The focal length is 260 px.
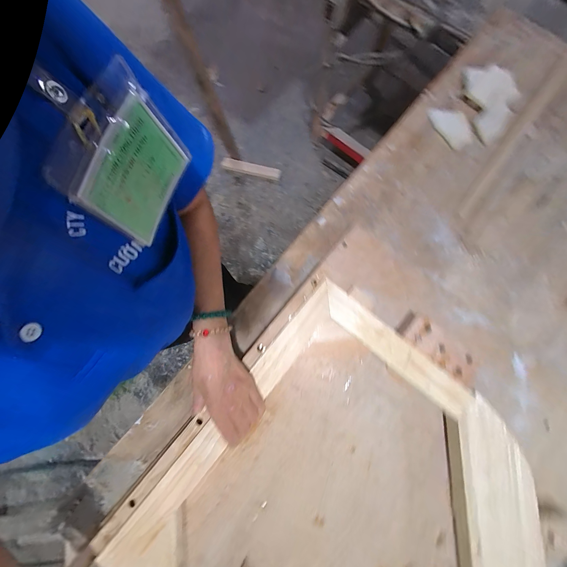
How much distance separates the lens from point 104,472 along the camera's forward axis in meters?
0.418

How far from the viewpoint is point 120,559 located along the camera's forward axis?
0.348m

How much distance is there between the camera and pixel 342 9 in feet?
2.388

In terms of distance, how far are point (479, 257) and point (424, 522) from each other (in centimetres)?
43.1

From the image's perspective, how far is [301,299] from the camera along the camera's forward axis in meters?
0.421

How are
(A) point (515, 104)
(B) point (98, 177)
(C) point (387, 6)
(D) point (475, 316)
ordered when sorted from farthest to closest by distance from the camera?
(C) point (387, 6), (A) point (515, 104), (D) point (475, 316), (B) point (98, 177)

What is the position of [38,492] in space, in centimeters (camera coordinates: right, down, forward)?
(-101.0, 86.0, 106.9)

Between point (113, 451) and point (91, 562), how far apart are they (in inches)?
5.06

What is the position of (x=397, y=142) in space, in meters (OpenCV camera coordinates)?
(0.222, -0.275, 0.506)

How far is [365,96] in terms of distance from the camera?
1.308 meters

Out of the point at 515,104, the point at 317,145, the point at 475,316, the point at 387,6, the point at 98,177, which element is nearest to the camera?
the point at 98,177

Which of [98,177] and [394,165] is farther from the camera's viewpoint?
[394,165]

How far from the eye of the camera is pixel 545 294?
0.448m

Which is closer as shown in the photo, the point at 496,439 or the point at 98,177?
the point at 98,177

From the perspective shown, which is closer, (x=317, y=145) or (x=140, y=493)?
(x=140, y=493)

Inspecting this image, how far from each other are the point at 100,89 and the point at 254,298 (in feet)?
1.133

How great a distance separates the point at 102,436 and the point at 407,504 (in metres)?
1.287

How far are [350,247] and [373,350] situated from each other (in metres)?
0.178

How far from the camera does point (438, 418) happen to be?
39.2cm

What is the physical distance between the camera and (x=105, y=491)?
16.36 inches

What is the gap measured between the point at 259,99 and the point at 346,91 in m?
0.476

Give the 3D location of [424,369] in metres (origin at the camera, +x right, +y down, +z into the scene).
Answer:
(0.207, 0.126, 0.380)

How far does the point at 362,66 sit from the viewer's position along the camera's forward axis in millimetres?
846
